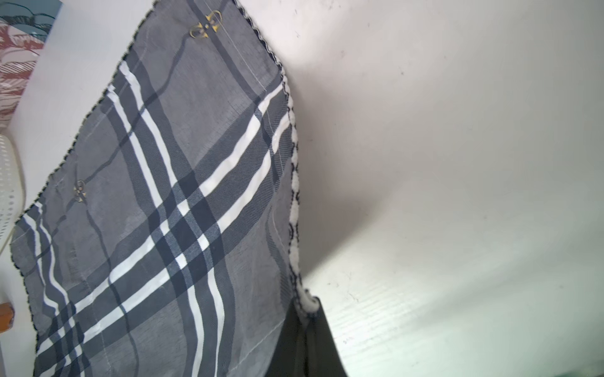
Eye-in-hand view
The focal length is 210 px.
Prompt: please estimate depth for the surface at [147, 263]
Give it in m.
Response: 0.235 metres

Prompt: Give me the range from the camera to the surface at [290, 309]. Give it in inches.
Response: 3.3 inches

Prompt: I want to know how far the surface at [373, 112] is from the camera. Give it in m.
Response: 0.164 metres

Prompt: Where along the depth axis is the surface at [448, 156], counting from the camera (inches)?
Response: 5.7 inches

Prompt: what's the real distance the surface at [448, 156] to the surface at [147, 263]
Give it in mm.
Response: 303 millimetres

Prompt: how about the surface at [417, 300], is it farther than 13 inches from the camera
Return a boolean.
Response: false

